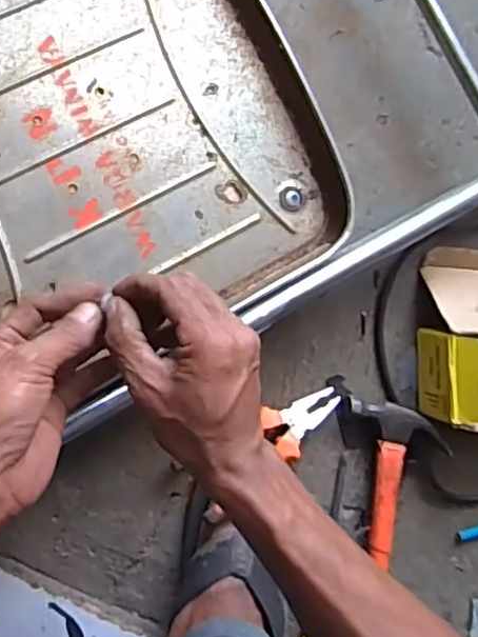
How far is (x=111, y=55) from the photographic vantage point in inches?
19.81

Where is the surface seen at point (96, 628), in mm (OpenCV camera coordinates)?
(-132, 264, 586)

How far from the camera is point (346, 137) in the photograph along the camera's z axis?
0.619 m

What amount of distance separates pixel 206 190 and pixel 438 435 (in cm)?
31.0

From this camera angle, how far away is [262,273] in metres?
0.561

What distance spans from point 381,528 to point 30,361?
41.3 centimetres

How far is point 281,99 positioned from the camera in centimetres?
56.0

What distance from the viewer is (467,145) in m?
0.652

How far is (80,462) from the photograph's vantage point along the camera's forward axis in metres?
0.587

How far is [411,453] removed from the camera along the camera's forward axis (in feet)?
2.165

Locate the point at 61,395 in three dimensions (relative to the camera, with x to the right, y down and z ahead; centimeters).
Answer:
(-12.1, 4.8, 41.5)

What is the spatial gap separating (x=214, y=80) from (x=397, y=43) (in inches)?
8.15

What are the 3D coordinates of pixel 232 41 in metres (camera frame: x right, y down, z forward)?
(-0.007, -0.255, 0.541)

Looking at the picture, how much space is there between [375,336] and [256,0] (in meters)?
0.333

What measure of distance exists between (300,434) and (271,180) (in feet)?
0.752

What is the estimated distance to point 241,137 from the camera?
1.803ft

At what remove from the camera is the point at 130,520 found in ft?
1.970
